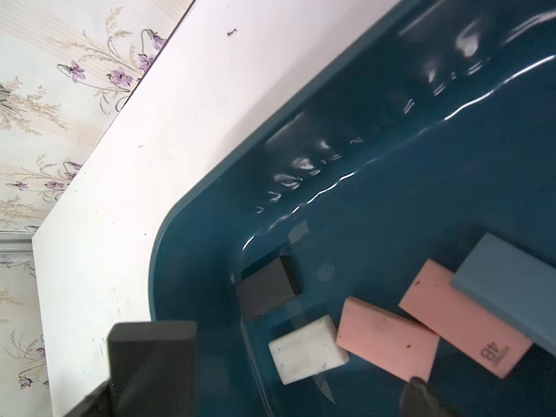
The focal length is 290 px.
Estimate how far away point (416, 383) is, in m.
0.09
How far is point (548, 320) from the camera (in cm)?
9.9
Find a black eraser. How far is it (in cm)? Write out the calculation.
Position in the image: (153, 350)
Edge pixels: (111, 392), (194, 388)
Size in the image = √((194 - 111)² + (392 - 388)²) = 83 px
True size ≈ 2.4 cm
Distance from the camera = focal length · true size / size in the image = 290 · 2.4 / 83 = 8.4 cm
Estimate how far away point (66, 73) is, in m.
0.31
